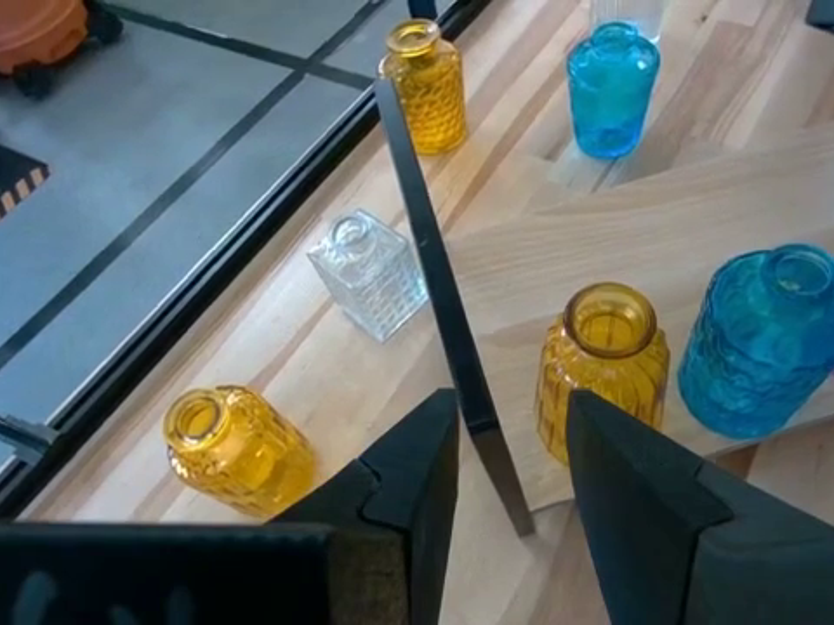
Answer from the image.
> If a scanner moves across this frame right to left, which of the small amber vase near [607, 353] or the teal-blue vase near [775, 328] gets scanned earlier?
the teal-blue vase
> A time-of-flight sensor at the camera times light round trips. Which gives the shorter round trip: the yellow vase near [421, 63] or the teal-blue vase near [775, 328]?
the teal-blue vase
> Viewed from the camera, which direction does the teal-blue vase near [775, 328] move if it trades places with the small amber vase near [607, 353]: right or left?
left
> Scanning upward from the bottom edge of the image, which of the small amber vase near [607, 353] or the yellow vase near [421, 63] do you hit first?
the small amber vase
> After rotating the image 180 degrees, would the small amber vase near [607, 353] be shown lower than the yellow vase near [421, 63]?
no
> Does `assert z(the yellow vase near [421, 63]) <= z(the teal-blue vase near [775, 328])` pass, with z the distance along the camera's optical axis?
no
